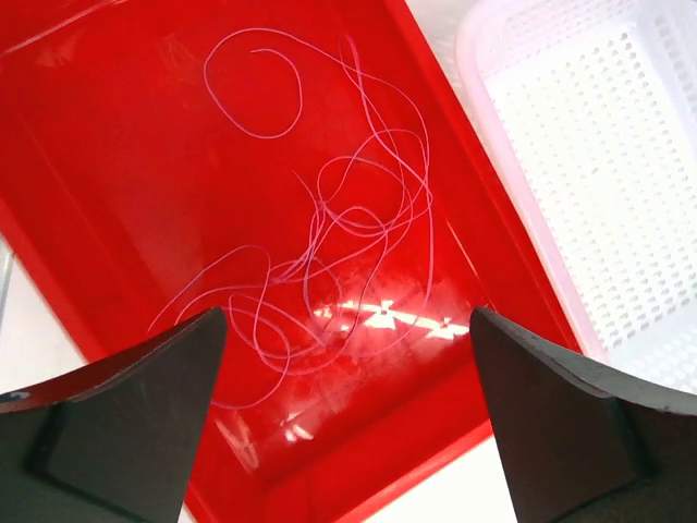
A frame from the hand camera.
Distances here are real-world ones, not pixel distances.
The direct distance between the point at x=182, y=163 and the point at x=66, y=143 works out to 8.8 centimetres.
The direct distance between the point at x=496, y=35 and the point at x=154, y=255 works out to 30.4 centimetres.
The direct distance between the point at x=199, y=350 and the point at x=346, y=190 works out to 24.8 centimetres.
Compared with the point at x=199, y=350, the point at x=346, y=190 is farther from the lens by 22.5 centimetres.
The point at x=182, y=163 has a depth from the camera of 34.5 centimetres.
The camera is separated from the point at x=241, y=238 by 34.7 centimetres.
